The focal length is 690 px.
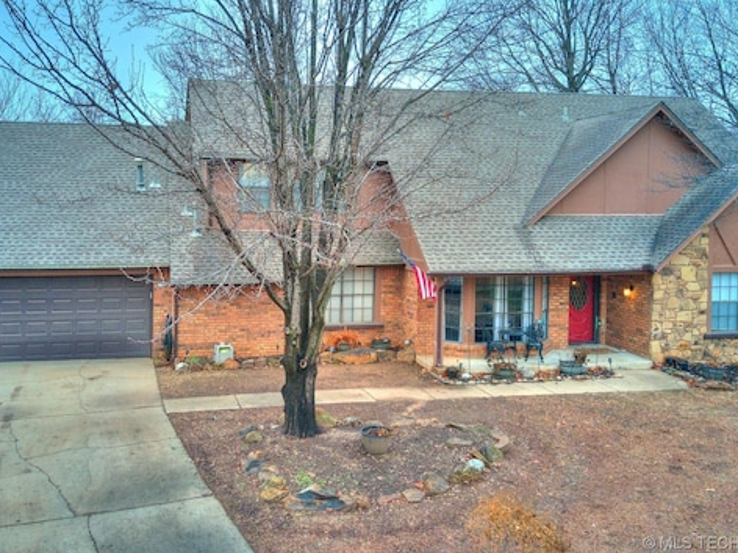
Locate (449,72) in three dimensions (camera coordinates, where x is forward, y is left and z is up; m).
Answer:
(9.34, -1.10, 2.78)

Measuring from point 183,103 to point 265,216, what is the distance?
3091mm

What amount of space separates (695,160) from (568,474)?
1065 cm

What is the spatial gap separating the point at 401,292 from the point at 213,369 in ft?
15.1

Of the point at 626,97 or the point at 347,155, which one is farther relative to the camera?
the point at 626,97

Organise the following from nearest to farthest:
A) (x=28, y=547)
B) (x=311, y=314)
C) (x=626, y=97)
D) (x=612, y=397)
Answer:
(x=28, y=547), (x=311, y=314), (x=612, y=397), (x=626, y=97)

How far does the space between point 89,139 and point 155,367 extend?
22.6ft

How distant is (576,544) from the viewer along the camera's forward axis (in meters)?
6.58

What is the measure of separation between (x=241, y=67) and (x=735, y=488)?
26.4ft

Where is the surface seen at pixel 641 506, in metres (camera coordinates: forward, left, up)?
(7.46, -2.99, -2.53)

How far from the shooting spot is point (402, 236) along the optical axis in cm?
1593

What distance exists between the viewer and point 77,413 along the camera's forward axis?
10.9m

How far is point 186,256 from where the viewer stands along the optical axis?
15.0m

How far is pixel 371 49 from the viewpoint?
352 inches

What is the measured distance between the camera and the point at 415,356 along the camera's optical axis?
611 inches

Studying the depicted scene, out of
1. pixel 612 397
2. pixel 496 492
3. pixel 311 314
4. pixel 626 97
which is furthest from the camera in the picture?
pixel 626 97

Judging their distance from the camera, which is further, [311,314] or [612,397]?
[612,397]

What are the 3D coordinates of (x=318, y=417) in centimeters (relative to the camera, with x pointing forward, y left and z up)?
(1022, 75, -211)

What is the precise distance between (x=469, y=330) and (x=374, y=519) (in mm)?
8283

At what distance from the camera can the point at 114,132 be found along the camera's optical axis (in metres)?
17.0

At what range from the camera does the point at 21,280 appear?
1485 cm

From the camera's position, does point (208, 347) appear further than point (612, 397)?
Yes

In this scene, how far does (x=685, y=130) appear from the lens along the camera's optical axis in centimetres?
1556
